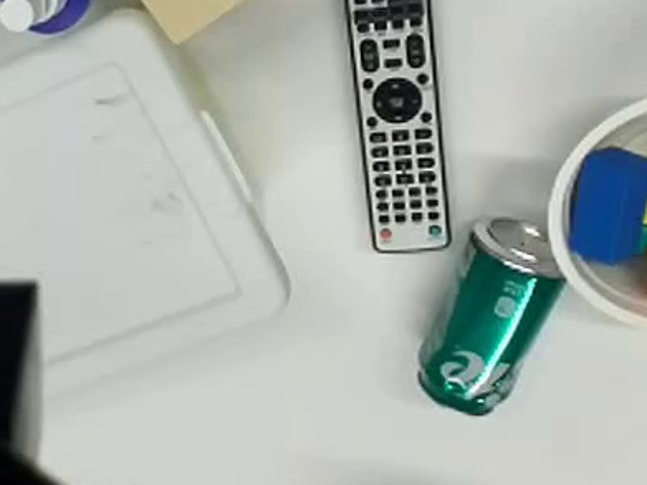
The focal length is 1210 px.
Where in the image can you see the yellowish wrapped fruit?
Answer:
No yellowish wrapped fruit in view.
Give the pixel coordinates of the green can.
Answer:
(488, 321)
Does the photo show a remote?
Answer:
Yes.
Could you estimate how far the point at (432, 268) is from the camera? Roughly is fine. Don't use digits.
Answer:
Eighty-four centimetres.
